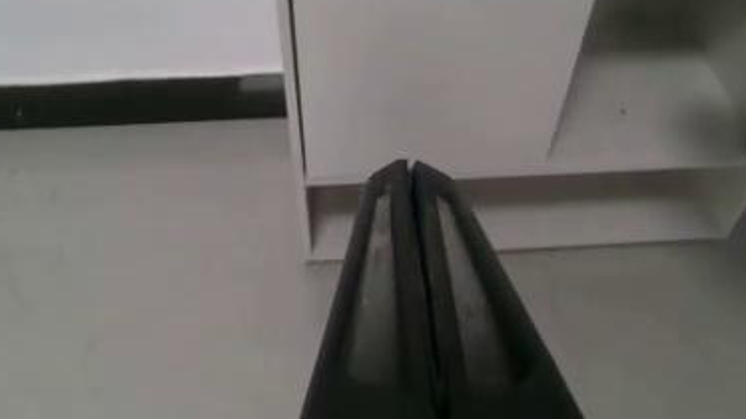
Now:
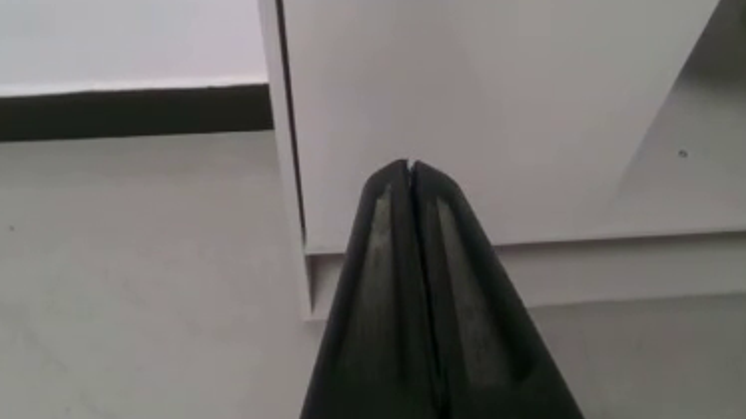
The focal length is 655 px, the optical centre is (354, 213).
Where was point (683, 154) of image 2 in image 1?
[621, 113]
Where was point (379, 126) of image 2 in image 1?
[364, 61]
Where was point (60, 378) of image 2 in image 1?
[97, 309]
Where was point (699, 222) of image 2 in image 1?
[634, 162]
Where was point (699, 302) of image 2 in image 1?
[648, 249]
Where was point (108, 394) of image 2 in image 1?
[138, 321]
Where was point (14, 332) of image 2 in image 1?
[57, 274]
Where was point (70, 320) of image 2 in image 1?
[105, 264]
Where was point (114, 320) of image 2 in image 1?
[143, 264]
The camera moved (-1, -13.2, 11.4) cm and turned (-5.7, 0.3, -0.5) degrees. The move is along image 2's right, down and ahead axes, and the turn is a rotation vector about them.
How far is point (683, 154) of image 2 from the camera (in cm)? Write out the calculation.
In image 1: (621, 113)
Lens distortion: small
Without the rotation = (621, 113) rotated by (5.7, -0.3, 0.5) degrees = (624, 48)
Parallax in y = 48 − 154 = -106 px
Pixels from centre = 48 − 213 = -165 px
Depth = (focal length × move down − pixels from centre × move ahead) / parallax = (655 × (-13.2) − (-165) × 11.4) / (-106) = (-8646 − (-1881)) / (-106) = -6765 / (-106) = 63.8 cm
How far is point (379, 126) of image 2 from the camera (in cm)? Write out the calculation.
In image 1: (364, 61)
Lens distortion: small
Without the rotation = (364, 61) rotated by (5.7, -0.3, 0.5) degrees = (362, -9)
Parallax in y = -9 − 126 = -135 px
Pixels from centre = -9 − 213 = -222 px
Depth = (focal length × move down − pixels from centre × move ahead) / parallax = (655 × (-13.2) − (-222) × 11.4) / (-135) = (-8646 − (-2530.8)) / (-135) = -6115.2 / (-135) = 45.3 cm
